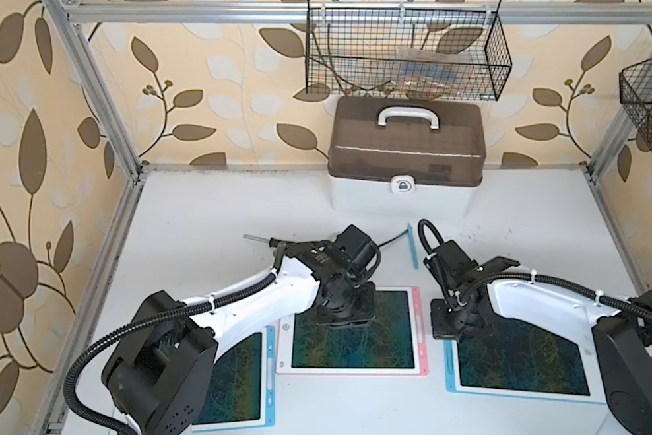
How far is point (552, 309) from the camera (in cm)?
57.2
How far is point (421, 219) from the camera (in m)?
0.831
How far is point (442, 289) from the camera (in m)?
0.758
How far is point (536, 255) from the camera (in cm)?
107.1
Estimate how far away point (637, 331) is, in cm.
52.8
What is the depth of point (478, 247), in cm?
108.3
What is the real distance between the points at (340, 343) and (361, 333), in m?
0.046
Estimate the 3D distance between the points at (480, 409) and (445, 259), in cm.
31.0
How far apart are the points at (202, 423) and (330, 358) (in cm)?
25.1
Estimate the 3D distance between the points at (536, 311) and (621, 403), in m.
0.134
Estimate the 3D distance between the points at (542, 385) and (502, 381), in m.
0.070
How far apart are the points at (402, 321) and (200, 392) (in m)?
0.549
